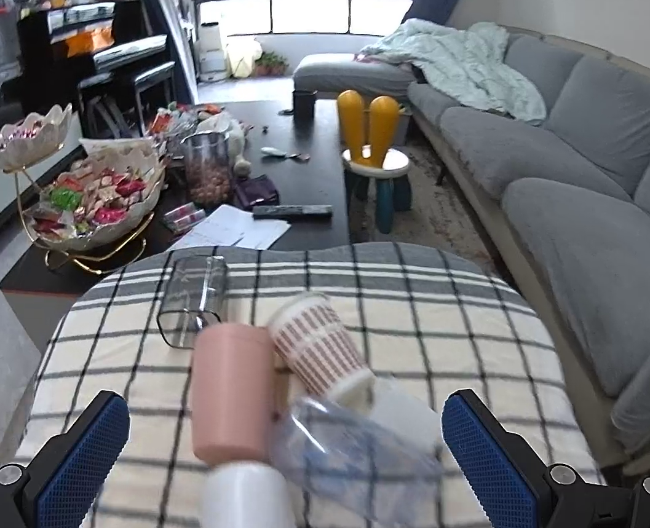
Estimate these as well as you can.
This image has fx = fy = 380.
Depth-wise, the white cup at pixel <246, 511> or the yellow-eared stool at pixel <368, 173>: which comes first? The white cup.
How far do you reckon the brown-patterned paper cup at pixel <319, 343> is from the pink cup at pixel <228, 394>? 8.8 cm.
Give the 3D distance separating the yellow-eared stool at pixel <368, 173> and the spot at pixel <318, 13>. 365.9 cm.
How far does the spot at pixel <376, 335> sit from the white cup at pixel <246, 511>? 23.9 cm.
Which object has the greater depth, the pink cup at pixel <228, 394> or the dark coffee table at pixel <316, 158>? The dark coffee table.
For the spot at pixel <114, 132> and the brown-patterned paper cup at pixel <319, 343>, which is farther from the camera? The spot at pixel <114, 132>.
